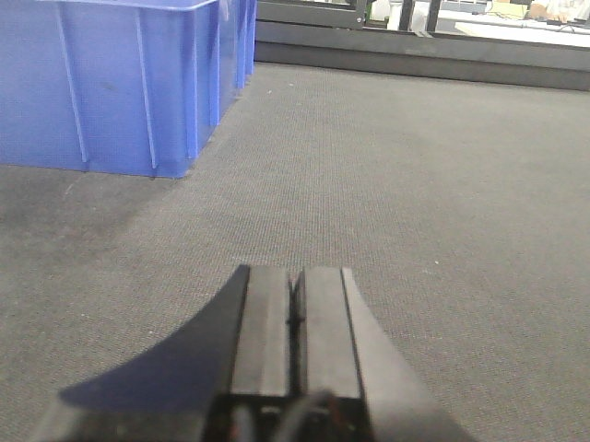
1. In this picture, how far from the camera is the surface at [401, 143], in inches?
24.3
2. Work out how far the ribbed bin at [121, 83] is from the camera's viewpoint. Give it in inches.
16.3
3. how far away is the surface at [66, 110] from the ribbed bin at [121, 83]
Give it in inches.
2.4
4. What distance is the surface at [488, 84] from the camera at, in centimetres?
97.8
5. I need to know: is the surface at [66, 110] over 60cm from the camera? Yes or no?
no
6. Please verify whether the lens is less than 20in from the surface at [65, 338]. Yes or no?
yes
